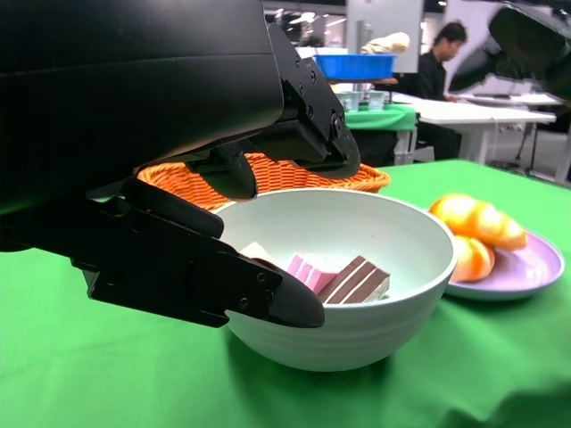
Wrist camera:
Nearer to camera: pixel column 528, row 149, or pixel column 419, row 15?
Pixel column 419, row 15.

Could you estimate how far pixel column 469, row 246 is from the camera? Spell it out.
Three hundred sixty-six millimetres.

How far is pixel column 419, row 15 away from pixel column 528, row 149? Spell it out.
Two thousand seven hundred eighty-eight millimetres.

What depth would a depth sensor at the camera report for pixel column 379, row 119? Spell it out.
One thousand ninety-three millimetres.

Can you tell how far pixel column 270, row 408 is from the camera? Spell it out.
Two hundred thirty-five millimetres.

